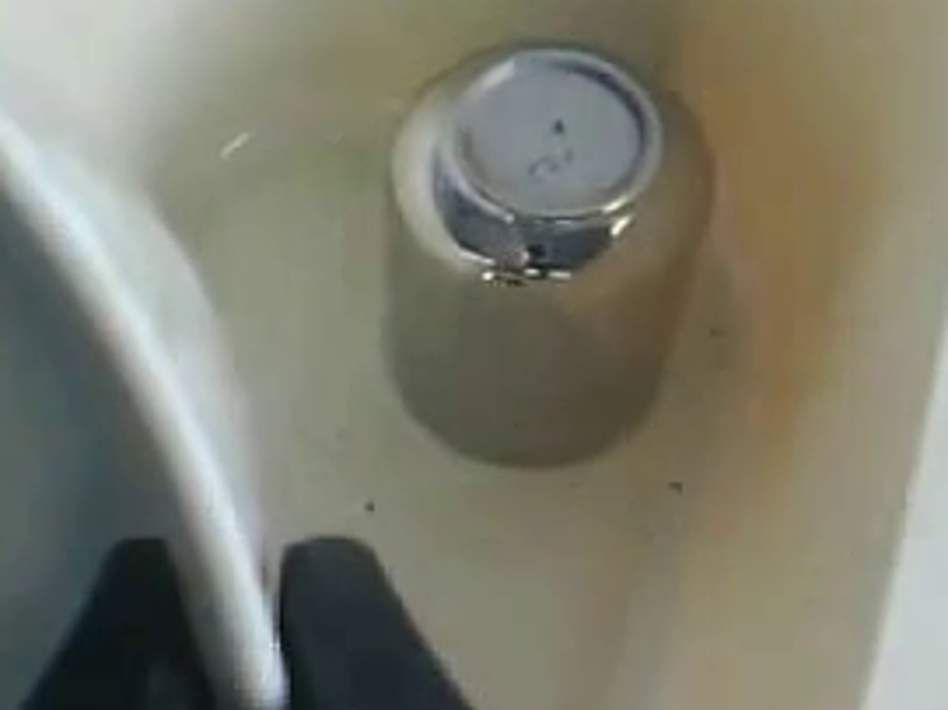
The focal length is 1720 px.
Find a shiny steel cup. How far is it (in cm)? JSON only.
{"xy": [550, 180], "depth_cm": 33.6}
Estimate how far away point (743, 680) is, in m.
0.298
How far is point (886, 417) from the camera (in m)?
0.255
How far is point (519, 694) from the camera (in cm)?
35.6
